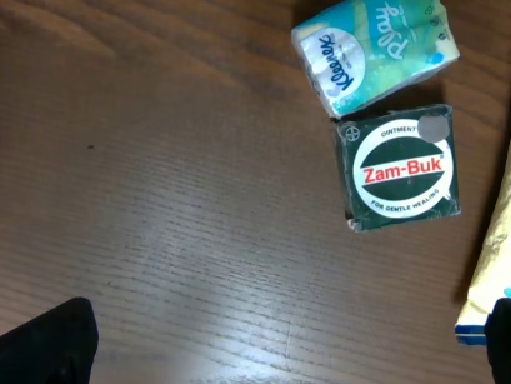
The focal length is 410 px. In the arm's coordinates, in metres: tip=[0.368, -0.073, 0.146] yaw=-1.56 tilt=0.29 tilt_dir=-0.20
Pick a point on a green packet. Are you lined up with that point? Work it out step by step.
Green packet: pixel (375, 43)
Where the gripper would land: (270, 190)
Offset right in the image ~ 0.052 m
Offset up in the image ~ 0.082 m
Image right, in the arm's axes = (cos(yaw), sin(yaw)) = (cos(-1.56), sin(-1.56)) = (0.011, -1.000)
Image up, in the arm's axes = (-sin(yaw), cos(yaw)) = (1.000, 0.011)
Move = offset right * image right + offset up * image up = 0.052 * (0.011, -1.000) + 0.082 * (1.000, 0.011) = (0.083, -0.051) m
New position = tip + move = (0.368, -0.073) + (0.083, -0.051) = (0.451, -0.124) m
Distance to move = sqrt(0.083**2 + (-0.051)**2) = 0.097 m
Lined up (within 0.02 m)? 0.097 >= 0.02, so no
